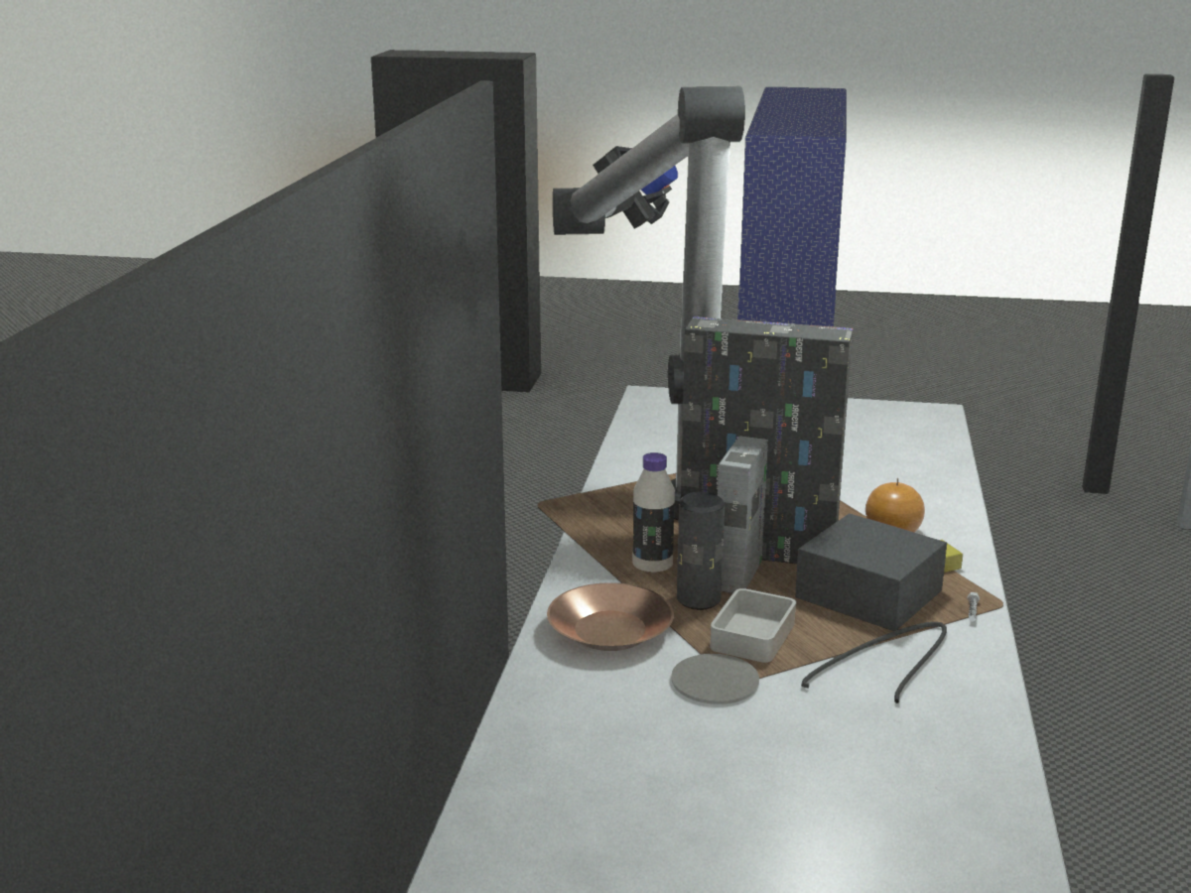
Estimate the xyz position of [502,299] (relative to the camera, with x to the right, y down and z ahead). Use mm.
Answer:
(-323, -513, 4747)

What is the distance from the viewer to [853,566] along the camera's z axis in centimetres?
158.0

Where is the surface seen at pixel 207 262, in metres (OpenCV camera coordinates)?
(-0.347, -0.165, 1.222)

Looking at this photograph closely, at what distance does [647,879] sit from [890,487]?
75.4 centimetres

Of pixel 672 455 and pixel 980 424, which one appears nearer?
pixel 672 455

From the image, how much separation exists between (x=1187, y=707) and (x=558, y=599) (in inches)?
78.38

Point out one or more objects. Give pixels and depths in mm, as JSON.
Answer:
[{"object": "plate", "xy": [610, 615], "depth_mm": 1603}, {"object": "bottle", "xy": [653, 515], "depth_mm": 1679}]

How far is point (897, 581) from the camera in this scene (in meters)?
1.548

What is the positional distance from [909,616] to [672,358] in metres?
0.451

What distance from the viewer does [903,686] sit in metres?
1.459

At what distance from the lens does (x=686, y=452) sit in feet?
5.604

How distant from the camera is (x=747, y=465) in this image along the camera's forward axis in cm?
159.4

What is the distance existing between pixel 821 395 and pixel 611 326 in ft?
13.044

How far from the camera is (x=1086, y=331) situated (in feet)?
18.114

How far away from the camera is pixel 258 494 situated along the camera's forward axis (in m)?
1.368

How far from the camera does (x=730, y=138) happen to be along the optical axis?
5.336 feet

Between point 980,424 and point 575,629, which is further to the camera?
point 980,424
